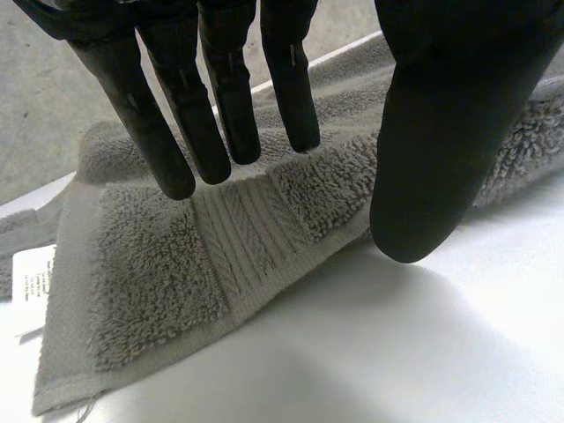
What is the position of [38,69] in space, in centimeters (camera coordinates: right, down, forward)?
(-36.6, -21.8, 51.3)

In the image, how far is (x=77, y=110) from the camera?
549 millimetres

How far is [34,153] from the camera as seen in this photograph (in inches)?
20.79

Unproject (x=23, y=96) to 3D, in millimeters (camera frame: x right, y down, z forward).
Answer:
(-385, -175, 508)

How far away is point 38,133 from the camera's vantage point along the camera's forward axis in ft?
1.73

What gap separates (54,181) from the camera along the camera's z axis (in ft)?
1.80

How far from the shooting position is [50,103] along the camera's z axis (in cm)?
52.8

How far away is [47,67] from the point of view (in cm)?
51.8

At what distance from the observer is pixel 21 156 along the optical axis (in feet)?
1.70

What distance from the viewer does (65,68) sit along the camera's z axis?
1.742 feet

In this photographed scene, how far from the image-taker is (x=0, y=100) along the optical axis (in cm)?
49.5

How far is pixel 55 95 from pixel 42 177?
129 millimetres

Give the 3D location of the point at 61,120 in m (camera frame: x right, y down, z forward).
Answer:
(-0.349, -0.148, 0.540)
